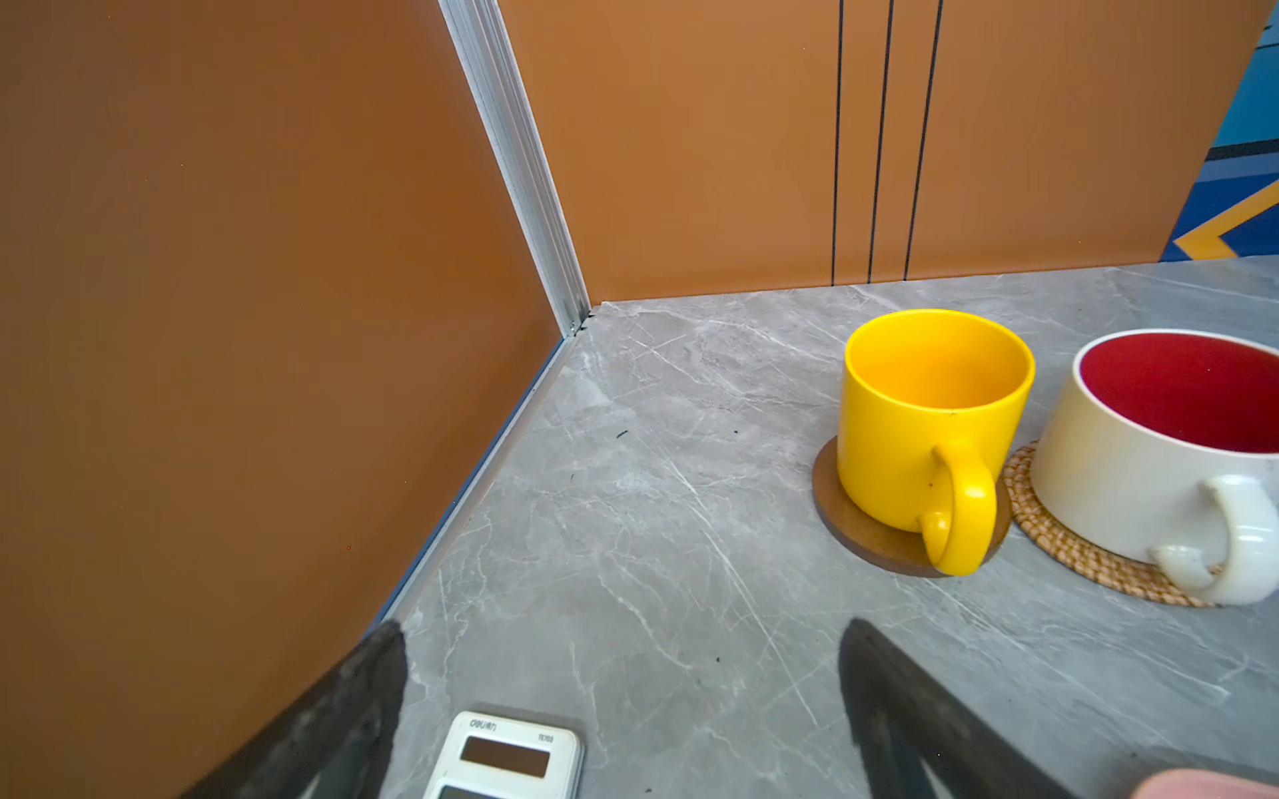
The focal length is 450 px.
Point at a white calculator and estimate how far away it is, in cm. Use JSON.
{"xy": [506, 757], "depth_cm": 23.2}
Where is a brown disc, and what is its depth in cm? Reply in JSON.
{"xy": [841, 515], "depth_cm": 28.4}
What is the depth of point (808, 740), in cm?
21.7
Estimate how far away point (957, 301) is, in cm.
42.4
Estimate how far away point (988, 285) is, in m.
0.432
